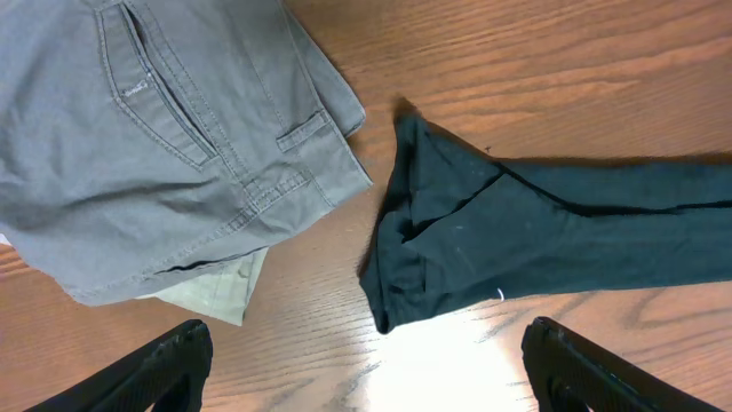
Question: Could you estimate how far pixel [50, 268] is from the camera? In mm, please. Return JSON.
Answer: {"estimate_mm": 232}

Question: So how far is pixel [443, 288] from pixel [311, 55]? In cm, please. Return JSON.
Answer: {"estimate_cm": 23.9}

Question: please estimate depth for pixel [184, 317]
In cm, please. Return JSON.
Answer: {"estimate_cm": 35.9}

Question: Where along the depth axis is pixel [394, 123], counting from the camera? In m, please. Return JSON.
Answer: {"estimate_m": 0.354}

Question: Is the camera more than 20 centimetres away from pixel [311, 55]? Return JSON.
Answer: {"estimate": true}

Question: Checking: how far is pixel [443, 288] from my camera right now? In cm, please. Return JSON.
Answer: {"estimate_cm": 35.3}

